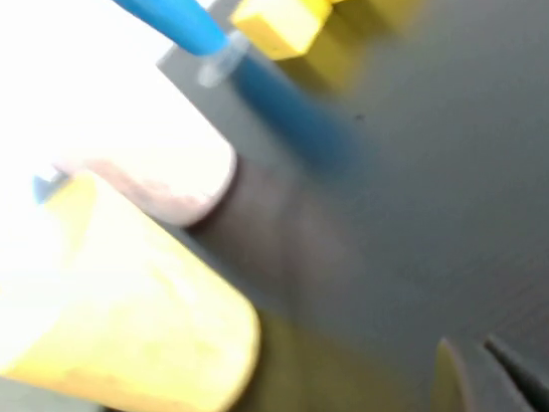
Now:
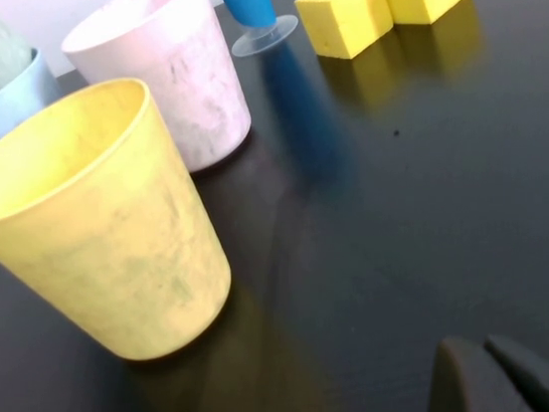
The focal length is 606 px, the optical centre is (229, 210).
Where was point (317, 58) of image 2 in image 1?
[274, 63]
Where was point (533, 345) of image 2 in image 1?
[534, 298]
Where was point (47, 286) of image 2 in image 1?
[85, 395]
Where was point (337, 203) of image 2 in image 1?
[327, 207]
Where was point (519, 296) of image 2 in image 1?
[510, 251]
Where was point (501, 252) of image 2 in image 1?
[482, 209]
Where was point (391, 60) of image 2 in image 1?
[340, 41]
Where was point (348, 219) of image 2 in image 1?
[340, 221]
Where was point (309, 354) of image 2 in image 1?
[340, 372]
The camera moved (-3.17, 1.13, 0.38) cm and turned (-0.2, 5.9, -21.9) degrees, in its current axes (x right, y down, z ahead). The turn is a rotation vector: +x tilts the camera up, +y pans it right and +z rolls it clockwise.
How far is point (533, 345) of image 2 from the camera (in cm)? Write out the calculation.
Match in image 1: (534, 298)
Lens distortion: small
With the camera's turn undone = (534, 298) rotated by (0.2, -5.9, 21.9) degrees = (409, 384)
Shift in x = 409 - 533 = -124 px
Pixels from centre = 409 - 229 = 180 px
Depth = (focal length * move right - pixels from centre * move ahead) / shift = (606 * (-3.17) - 180 * 0.38) / (-124) = (-1921.02 - 68.4) / (-124) = -1989.42 / (-124) = 16.0 cm
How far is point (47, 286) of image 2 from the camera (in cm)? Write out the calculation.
Match in image 1: (85, 395)
Lens distortion: small
With the camera's turn undone = (85, 395) rotated by (0.2, -5.9, 21.9) degrees = (-42, 318)
Shift in x = -42 - 47 = -89 px
Pixels from centre = -42 - 229 = -271 px
Depth = (focal length * move right - pixels from centre * move ahead) / shift = (606 * (-3.17) - (-271) * 0.38) / (-89) = (-1921.02 - (-102.98)) / (-89) = -1818.04 / (-89) = 20.4 cm
